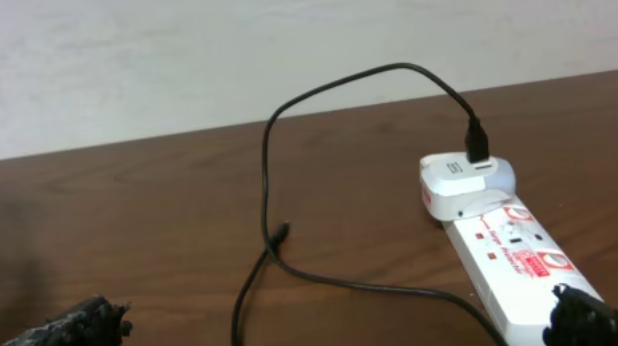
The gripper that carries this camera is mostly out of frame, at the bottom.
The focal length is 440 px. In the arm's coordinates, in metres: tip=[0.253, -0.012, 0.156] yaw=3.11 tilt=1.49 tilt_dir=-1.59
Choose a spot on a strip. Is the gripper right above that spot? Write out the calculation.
Strip: at (508, 254)
Going straight down, the gripper lands: below the picture
Offset right in the picture ≈ 0.106 m
Offset up in the picture ≈ 0.162 m
Picture right, in the arm's axes = (cos(yaw), sin(yaw)) = (cos(3.11), sin(3.11)) = (-1.000, 0.032)
Picture up, in the arm's axes = (-sin(yaw), cos(yaw)) = (-0.032, -1.000)
Move = offset right × picture right + offset up × picture up = 0.106 × (-1.000, 0.032) + 0.162 × (-0.032, -1.000) = (-0.111, -0.159) m
Goal = tip + move = (0.253, -0.012) + (-0.111, -0.159) = (0.142, -0.171) m
Length of the move = √((-0.111)² + (-0.159)²) = 0.194 m
Lined up (within 0.02 m)? 0.194 ≥ 0.02, so no
